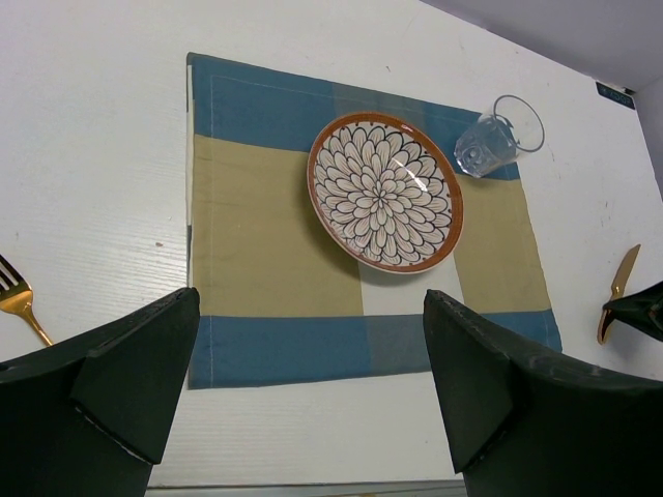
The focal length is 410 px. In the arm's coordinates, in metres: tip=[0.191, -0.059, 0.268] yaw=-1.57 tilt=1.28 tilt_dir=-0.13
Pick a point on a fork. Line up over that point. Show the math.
Fork: at (17, 294)
Where the gripper would land: (206, 364)
Gap right in the picture: about -0.159 m
Gap up in the picture: about 0.049 m
Picture right, in the arm's axes = (cos(yaw), sin(yaw)) = (cos(-1.57), sin(-1.57)) = (0.001, -1.000)
Picture up, in the arm's axes = (-sin(yaw), cos(yaw)) = (1.000, 0.001)
Move = gap right * picture right + gap up * picture up = -0.159 * (0.001, -1.000) + 0.049 * (1.000, 0.001) = (0.049, 0.159) m
Target = tip + move = (0.191, -0.059) + (0.049, 0.159) = (0.240, 0.100) m
Distance to move = sqrt(0.049^2 + 0.159^2) = 0.166 m
Lined up before moving (within 0.02 m)? 0.166 >= 0.02, so no
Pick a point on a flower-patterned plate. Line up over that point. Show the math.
Flower-patterned plate: at (383, 186)
Where the gripper would land: (206, 364)
Gap right in the picture: about 0.189 m
Gap up in the picture: about 0.221 m
Picture right, in the arm's axes = (cos(yaw), sin(yaw)) = (cos(-1.57), sin(-1.57)) = (0.001, -1.000)
Picture up, in the arm's axes = (-sin(yaw), cos(yaw)) = (1.000, 0.001)
Move = gap right * picture right + gap up * picture up = 0.189 * (0.001, -1.000) + 0.221 * (1.000, 0.001) = (0.221, -0.189) m
Target = tip + move = (0.191, -0.059) + (0.221, -0.189) = (0.412, -0.248) m
Distance to move = sqrt(0.221^2 + (-0.189)^2) = 0.291 m
Lined up before moving (within 0.02 m)? 0.291 >= 0.02, so no
